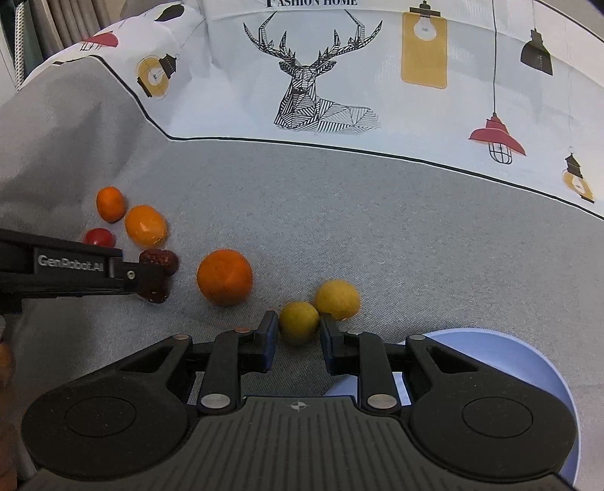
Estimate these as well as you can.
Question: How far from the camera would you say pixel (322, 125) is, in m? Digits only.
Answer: 0.306

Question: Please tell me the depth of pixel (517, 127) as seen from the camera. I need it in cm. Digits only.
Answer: 25.5

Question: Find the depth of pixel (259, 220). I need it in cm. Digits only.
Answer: 23.7

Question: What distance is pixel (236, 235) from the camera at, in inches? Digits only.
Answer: 9.0

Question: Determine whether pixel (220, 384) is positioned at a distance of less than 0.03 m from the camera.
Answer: No.

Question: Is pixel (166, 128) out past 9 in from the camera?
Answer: Yes.

